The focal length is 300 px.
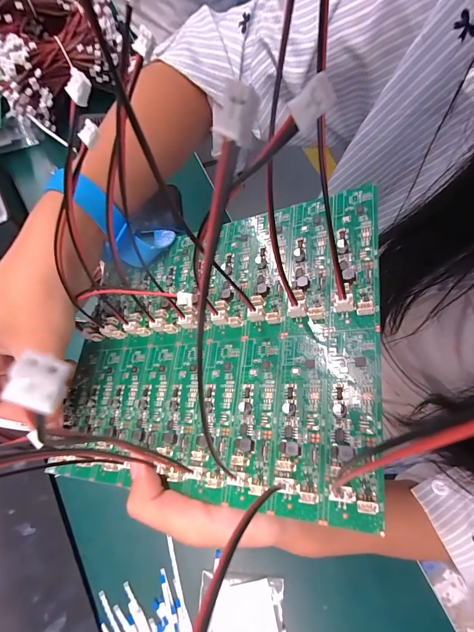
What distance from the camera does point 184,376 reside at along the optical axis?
6.77 inches

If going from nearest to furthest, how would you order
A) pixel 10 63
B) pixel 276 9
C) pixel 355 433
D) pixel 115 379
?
pixel 355 433 → pixel 115 379 → pixel 276 9 → pixel 10 63

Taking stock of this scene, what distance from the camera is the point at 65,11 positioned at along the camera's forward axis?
18.97 inches

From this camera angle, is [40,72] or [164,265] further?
[40,72]

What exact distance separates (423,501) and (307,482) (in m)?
0.167

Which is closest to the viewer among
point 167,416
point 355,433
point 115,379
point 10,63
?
point 355,433

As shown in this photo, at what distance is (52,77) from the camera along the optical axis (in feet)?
1.470

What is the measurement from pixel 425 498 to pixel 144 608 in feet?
0.902

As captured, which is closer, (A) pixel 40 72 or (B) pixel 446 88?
(B) pixel 446 88

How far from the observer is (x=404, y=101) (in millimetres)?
233

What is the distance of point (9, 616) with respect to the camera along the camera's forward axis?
0.232 metres

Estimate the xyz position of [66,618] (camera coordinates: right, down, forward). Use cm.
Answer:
(-16.1, 28.8, 23.2)

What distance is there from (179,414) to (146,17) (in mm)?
963

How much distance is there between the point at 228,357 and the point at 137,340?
2.84 inches

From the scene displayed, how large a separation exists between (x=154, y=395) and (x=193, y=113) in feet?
0.746

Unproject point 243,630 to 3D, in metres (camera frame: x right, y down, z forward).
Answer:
(0.006, 0.310, 0.238)

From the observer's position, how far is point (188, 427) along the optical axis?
0.154 meters

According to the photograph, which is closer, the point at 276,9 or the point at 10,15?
the point at 276,9

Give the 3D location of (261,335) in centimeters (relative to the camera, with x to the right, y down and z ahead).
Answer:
(1.3, 1.5, 16.3)

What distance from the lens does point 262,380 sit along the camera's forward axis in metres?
0.150

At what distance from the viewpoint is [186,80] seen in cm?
26.2

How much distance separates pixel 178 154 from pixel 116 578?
40.2 cm

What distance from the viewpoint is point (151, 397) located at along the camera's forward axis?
174 mm
